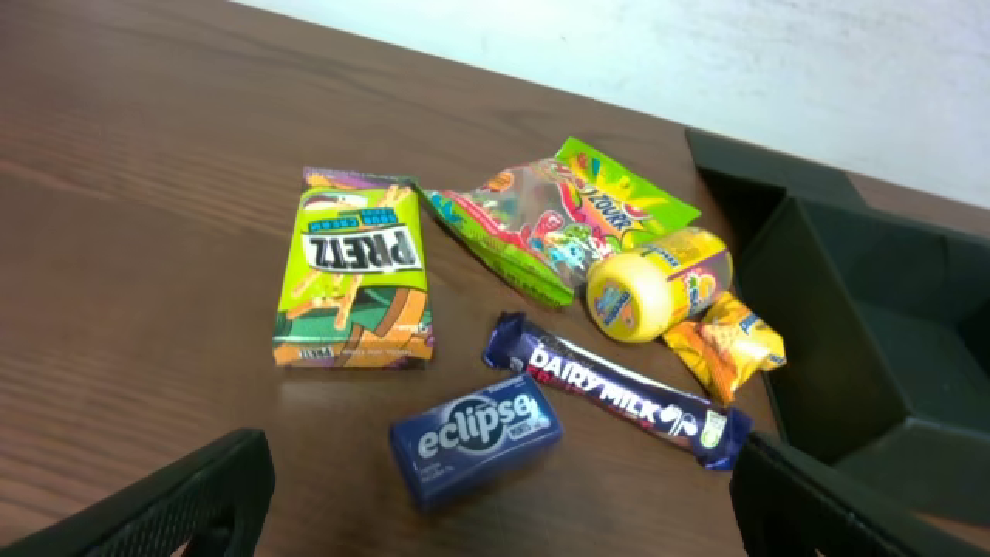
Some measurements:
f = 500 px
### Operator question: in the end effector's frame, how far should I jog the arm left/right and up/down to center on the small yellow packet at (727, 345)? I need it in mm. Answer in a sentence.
Shift 135 millimetres right and 92 millimetres down.

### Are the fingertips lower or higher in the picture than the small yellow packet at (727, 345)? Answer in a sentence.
The fingertips are lower in the picture.

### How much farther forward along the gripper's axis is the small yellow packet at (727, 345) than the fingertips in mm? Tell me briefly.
About 176 millimetres, forward only.

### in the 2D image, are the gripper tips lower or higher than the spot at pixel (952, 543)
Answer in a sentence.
In the 2D image, the gripper tips appear higher than the spot at pixel (952, 543).

